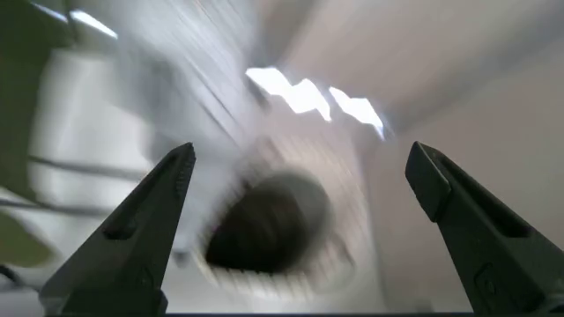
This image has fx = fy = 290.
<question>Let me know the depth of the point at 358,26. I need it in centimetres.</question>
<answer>122.9 centimetres</answer>
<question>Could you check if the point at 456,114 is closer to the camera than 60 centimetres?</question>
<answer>no</answer>
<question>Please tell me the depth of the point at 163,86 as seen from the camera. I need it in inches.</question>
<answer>47.4 inches</answer>
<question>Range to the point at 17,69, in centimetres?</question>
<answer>98.0 centimetres</answer>
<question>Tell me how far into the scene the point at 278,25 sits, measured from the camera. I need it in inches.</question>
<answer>48.6 inches</answer>
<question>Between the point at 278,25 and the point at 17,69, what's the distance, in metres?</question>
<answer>0.980 metres</answer>
